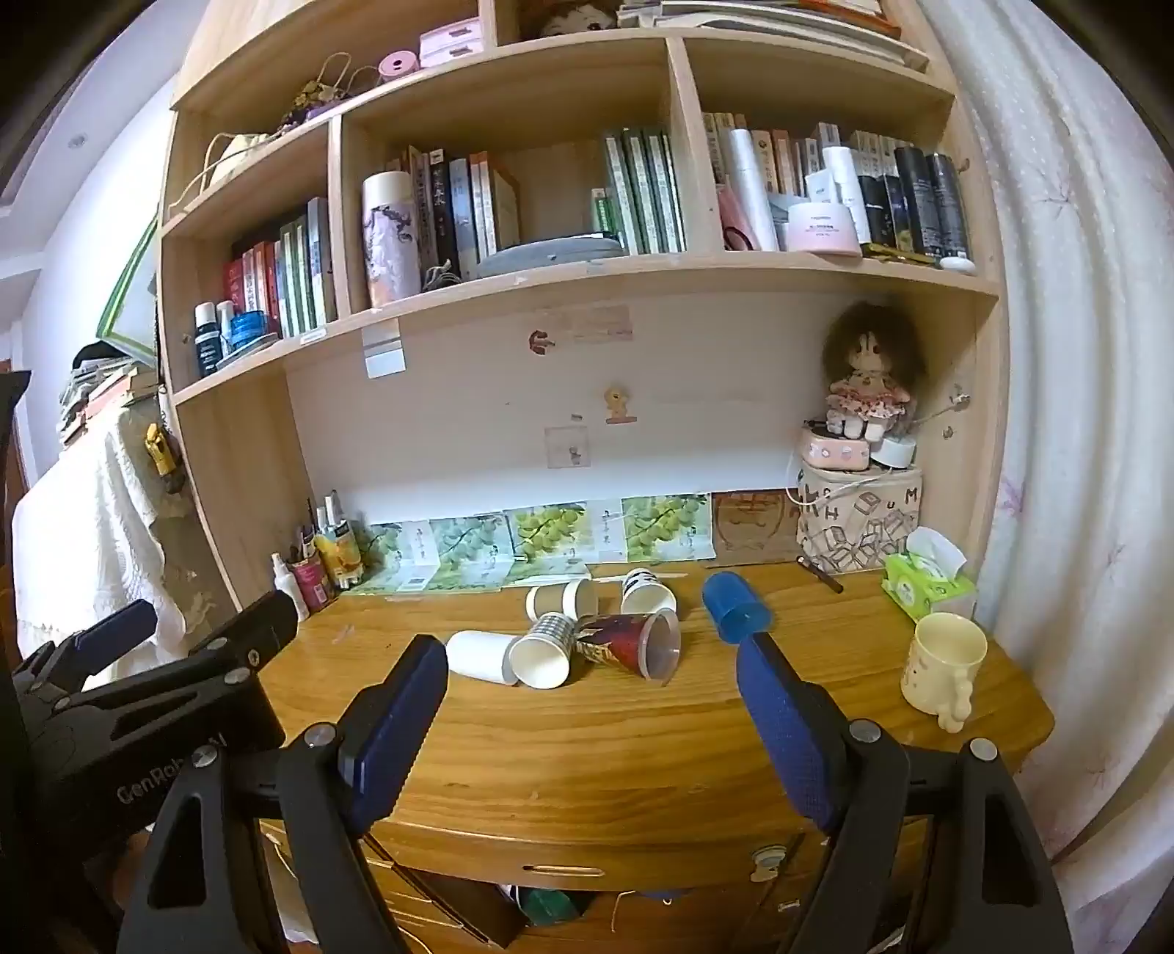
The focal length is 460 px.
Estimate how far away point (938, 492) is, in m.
0.542
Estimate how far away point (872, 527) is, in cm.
60.9
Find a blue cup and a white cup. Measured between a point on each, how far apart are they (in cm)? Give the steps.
Blue cup: at (739, 614), depth ≈ 52.9 cm
White cup: at (927, 690), depth ≈ 35.0 cm
Difference in the image plane ≈ 17.6 cm
Depth difference = 52.9 - 35.0 = 17.9 cm
Distance = sqrt(difference in the image plane^2 + depth difference^2) = sqrt(17.6^2 + 17.9^2) = 25.1 cm
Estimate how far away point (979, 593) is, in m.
0.465
